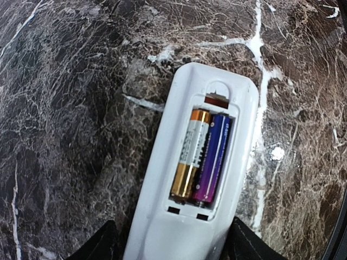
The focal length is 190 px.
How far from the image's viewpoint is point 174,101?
9.0 cm

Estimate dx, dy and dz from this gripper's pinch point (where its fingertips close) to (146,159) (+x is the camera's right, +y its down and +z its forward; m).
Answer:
(-0.015, -0.038, 0.011)

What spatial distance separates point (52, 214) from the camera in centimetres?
9.7

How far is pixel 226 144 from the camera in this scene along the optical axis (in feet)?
0.282

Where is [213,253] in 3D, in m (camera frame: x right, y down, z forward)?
(0.021, 0.059, 0.074)

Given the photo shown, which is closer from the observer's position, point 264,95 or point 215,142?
point 215,142

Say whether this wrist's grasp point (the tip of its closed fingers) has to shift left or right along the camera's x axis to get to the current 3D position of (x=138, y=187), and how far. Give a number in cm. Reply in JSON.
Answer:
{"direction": "left", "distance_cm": 2.0}

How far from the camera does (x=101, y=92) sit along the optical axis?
11.2 centimetres

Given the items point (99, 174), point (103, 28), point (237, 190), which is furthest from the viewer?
point (103, 28)

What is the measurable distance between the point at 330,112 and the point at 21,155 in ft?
0.770

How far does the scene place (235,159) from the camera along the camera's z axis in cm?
8.4

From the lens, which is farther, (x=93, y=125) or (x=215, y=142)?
(x=93, y=125)

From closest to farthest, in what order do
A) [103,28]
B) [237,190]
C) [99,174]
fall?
[237,190], [99,174], [103,28]

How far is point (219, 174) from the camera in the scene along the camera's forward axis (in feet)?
0.274

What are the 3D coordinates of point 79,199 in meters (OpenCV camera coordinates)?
(-0.055, 0.042, 0.099)

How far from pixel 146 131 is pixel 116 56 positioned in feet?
0.187

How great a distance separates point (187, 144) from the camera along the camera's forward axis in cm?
8.6

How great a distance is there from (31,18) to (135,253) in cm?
22.5

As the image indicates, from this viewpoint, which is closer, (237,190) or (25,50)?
(237,190)

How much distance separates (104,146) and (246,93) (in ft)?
0.277

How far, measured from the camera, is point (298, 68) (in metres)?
0.113

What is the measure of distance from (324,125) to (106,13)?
0.192 metres

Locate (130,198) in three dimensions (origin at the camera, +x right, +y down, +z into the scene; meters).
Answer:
(-0.022, 0.038, 0.099)

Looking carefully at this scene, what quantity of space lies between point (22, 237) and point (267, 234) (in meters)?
0.172

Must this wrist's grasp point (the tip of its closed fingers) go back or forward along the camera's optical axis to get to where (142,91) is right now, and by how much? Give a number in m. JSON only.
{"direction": "forward", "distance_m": 0.019}

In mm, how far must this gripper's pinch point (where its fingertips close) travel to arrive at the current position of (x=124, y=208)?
30

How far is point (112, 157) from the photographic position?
0.341 ft
